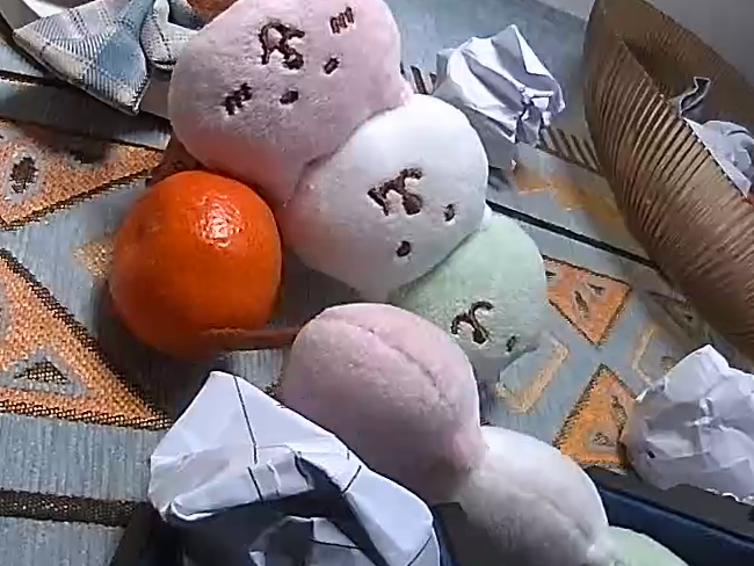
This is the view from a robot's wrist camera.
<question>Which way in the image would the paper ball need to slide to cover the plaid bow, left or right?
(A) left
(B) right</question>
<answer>(A) left</answer>
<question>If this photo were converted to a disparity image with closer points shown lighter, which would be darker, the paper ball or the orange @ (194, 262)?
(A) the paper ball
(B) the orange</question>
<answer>(B) the orange</answer>
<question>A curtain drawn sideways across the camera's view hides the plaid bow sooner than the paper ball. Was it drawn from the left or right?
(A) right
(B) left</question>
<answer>(B) left</answer>
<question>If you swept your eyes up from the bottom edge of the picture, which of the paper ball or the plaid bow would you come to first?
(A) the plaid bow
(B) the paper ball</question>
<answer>(B) the paper ball</answer>
